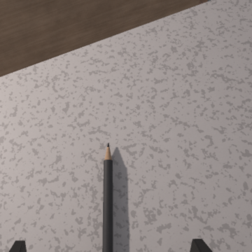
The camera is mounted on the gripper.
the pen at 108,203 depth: 17.1 cm
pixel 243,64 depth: 23.7 cm
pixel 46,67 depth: 23.5 cm
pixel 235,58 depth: 24.0 cm
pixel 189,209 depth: 17.8 cm
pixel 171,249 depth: 16.6 cm
